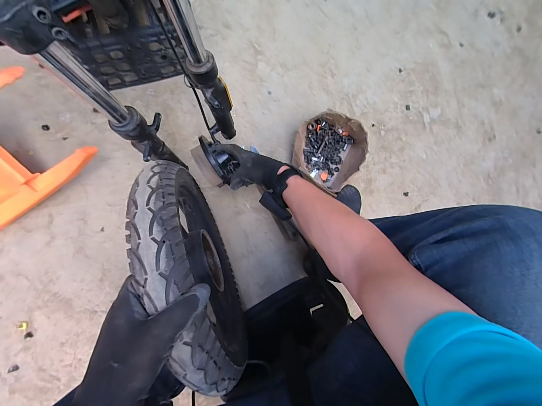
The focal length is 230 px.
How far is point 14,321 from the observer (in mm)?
568

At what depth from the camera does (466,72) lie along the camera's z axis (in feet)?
2.475

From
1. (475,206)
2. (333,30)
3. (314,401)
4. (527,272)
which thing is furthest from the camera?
(333,30)

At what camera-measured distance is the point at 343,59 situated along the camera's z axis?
701 mm

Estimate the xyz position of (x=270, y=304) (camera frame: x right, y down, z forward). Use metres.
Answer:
(-0.001, 0.273, 0.626)

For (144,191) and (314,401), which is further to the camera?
(314,401)

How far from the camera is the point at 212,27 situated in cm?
65.2

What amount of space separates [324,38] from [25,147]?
0.859 metres

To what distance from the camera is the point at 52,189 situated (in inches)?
21.63

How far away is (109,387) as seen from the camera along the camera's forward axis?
0.622ft

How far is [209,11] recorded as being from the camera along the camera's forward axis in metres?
0.654

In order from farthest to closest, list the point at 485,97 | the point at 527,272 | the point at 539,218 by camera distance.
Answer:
the point at 485,97 → the point at 539,218 → the point at 527,272

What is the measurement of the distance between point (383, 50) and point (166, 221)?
81.1 cm

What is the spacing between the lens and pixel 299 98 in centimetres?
67.6

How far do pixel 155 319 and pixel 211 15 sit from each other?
30.44 inches

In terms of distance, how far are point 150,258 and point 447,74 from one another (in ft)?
3.179

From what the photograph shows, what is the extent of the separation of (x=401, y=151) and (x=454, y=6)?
21.13 inches

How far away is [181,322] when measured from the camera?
0.735ft

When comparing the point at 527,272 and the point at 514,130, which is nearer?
the point at 527,272

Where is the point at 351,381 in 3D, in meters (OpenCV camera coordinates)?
(0.107, 0.237, 0.308)

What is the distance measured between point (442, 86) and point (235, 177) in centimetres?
74.1

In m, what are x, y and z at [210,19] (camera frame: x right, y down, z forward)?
(-0.171, -0.517, 0.653)
